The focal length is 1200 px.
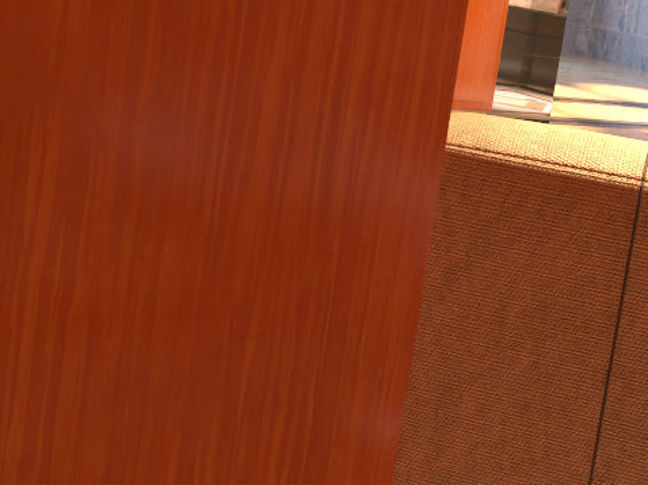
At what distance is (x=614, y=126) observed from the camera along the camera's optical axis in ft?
30.2

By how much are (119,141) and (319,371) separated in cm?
13

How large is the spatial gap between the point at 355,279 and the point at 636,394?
0.61 metres

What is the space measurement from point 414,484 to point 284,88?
75 cm

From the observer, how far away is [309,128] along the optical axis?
1.43 feet

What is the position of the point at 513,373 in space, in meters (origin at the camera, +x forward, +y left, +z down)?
(1.04, -0.16, 0.11)

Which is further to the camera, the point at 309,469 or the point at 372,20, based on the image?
the point at 309,469

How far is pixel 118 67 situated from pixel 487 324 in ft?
2.26

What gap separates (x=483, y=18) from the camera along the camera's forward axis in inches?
269

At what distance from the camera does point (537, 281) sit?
1009mm

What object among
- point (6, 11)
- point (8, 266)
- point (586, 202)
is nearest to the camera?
point (6, 11)

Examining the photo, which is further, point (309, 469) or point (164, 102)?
point (309, 469)

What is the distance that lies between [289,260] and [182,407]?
0.21ft

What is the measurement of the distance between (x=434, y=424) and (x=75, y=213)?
73cm

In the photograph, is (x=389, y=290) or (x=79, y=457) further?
(x=389, y=290)

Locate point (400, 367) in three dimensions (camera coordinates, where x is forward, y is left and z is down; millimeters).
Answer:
(488, -31, 50)

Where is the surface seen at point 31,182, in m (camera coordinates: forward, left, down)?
(0.39, 0.09, -0.02)

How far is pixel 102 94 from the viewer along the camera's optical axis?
39cm

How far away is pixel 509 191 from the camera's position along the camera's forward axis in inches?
39.1

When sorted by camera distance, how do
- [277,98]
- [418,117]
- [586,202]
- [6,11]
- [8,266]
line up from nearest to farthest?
[6,11]
[8,266]
[277,98]
[418,117]
[586,202]

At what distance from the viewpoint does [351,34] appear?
0.43 meters

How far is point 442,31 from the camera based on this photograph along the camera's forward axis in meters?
0.45

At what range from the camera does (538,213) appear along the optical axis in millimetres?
991
